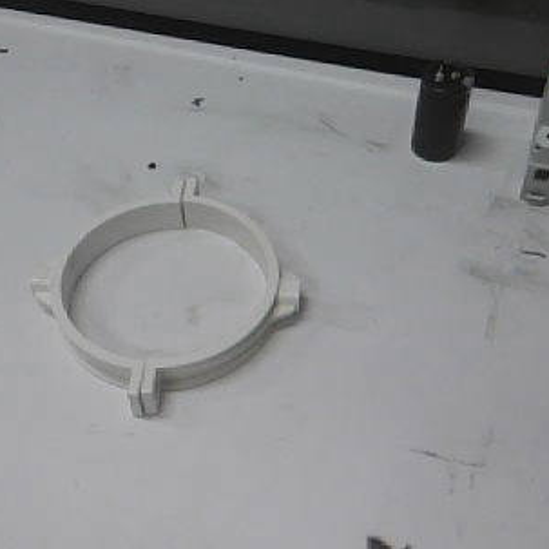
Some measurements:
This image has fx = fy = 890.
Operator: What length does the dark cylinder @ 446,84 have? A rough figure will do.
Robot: Looks like 55 millimetres.
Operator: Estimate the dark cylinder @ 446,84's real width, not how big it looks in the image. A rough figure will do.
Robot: Close to 27 millimetres.
